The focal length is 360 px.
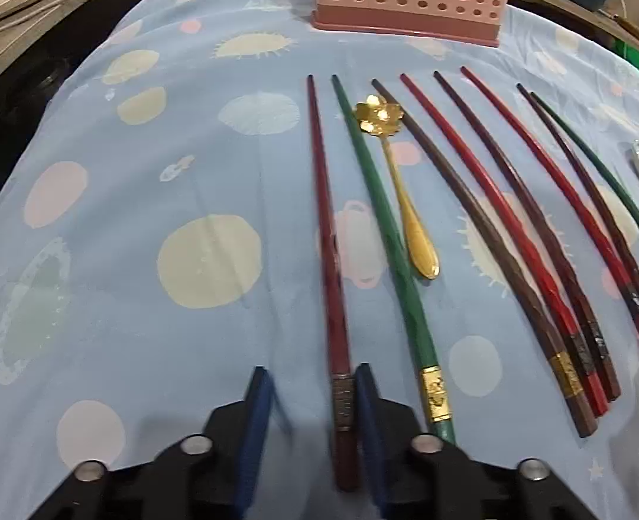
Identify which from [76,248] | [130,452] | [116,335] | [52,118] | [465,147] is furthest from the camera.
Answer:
[52,118]

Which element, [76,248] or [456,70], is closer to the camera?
[76,248]

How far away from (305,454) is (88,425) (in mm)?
83

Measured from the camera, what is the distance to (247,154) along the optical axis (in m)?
0.184

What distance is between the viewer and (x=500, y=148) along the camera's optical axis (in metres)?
0.199

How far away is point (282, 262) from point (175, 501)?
0.350ft

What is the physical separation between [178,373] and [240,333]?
28 mm

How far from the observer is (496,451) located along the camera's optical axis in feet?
0.361

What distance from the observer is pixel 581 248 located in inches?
6.42

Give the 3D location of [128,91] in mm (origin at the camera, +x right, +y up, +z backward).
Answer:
(-140, 127, -222)

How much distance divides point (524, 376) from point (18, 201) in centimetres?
28.6

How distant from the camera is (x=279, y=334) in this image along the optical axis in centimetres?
13.4

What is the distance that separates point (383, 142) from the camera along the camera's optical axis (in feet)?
0.638

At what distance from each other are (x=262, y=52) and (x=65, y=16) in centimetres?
28.2

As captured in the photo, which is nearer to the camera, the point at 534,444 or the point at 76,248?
the point at 534,444

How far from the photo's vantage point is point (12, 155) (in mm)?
409

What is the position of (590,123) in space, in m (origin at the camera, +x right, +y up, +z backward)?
(0.230, 0.119, -0.230)

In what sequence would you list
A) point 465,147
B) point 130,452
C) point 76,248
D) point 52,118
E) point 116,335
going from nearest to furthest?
point 130,452 < point 116,335 < point 76,248 < point 465,147 < point 52,118

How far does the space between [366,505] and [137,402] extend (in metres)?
0.089

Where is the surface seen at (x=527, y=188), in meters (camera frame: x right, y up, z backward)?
(0.116, 0.041, -0.177)

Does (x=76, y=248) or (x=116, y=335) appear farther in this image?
(x=76, y=248)

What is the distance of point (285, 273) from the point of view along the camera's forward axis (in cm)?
14.9

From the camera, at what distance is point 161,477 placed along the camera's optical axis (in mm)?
62
